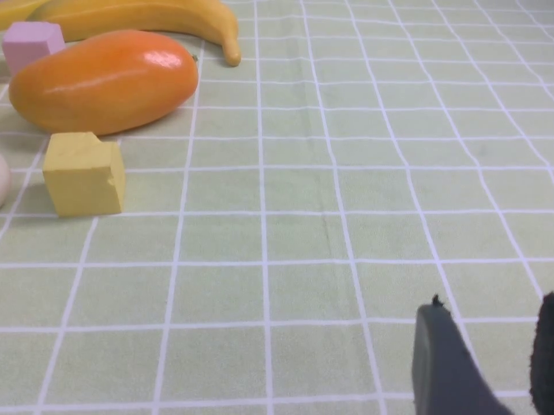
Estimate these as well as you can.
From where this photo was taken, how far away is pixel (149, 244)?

11.4 in

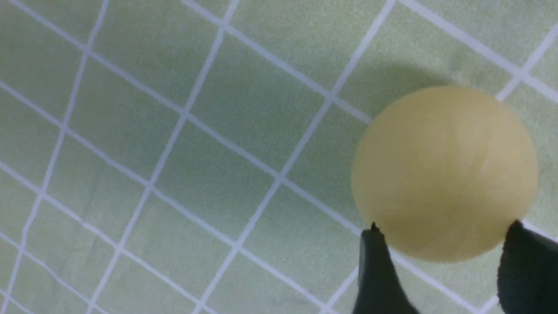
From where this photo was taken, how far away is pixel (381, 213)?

4.9 in

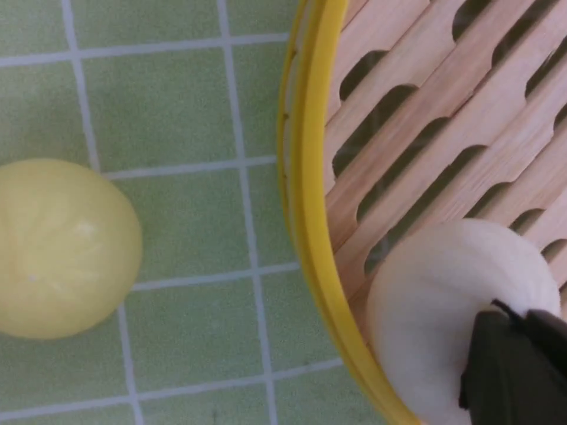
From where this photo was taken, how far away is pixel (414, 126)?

6.0 in

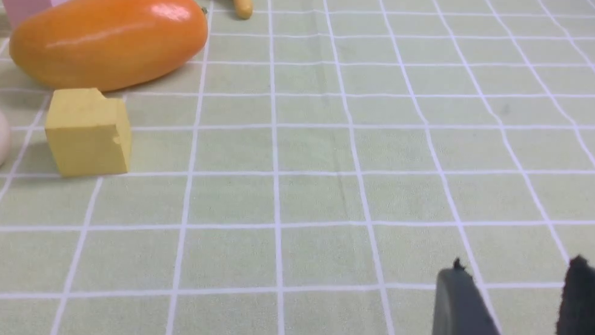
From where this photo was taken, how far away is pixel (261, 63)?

15.4 in

